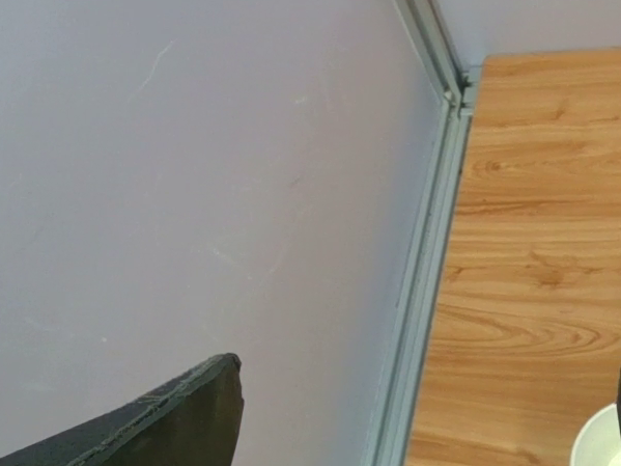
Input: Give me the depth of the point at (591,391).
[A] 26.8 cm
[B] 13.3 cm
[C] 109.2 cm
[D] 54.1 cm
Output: D
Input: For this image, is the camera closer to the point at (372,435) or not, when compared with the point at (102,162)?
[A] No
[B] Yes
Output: A
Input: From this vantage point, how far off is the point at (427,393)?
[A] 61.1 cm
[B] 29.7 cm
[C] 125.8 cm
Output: A
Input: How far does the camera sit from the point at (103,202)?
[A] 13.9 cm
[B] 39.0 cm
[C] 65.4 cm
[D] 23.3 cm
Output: B
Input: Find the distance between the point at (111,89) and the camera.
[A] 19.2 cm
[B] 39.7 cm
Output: B
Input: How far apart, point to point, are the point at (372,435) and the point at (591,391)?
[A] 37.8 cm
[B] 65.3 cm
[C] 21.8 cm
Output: C
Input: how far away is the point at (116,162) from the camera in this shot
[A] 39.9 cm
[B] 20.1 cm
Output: A
